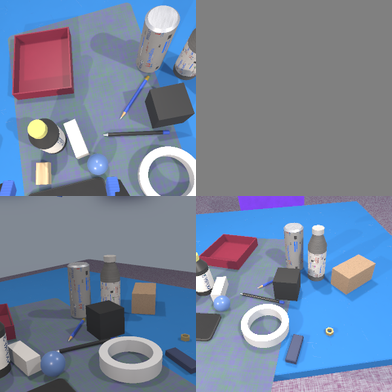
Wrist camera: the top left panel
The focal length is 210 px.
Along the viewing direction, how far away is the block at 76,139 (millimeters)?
397 millimeters

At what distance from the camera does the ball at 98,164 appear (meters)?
0.365 meters

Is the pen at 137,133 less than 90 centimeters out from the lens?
Yes

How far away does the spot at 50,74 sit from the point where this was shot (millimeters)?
484 millimeters

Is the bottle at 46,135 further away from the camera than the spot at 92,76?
No

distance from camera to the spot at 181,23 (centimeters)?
51.5 centimeters

